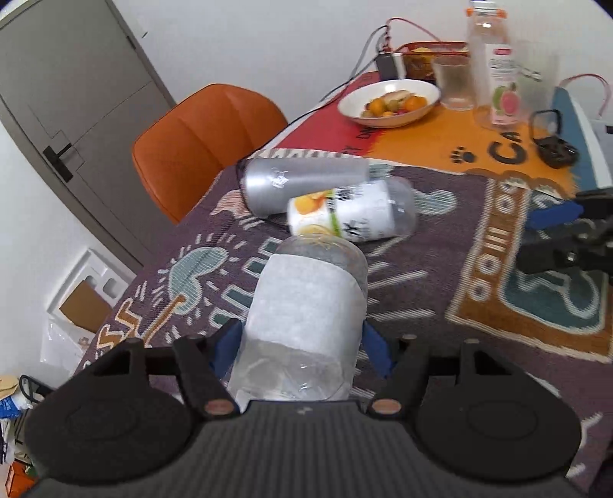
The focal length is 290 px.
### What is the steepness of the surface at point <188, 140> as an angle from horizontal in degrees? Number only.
71

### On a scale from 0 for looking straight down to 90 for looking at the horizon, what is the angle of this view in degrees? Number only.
45

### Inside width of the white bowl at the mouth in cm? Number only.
18.3

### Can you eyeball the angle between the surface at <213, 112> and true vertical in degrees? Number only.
27

